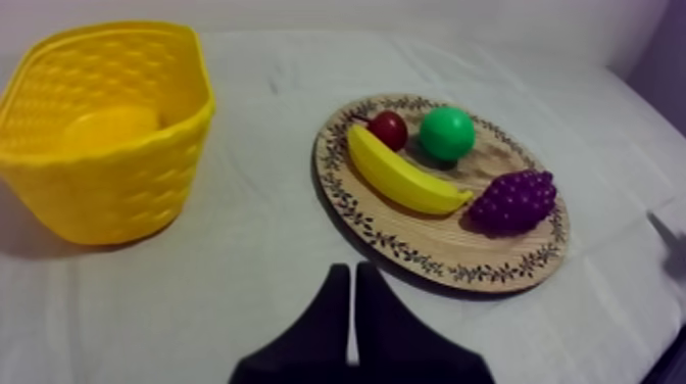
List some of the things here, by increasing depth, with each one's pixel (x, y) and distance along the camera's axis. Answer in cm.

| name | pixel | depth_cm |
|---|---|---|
| wooden plate | [443, 250] | 37.2 |
| purple grape bunch | [513, 202] | 38.7 |
| yellow plastic basket | [103, 128] | 38.9 |
| yellow banana | [385, 170] | 39.3 |
| red cherry | [389, 127] | 43.5 |
| green ball | [447, 134] | 43.7 |

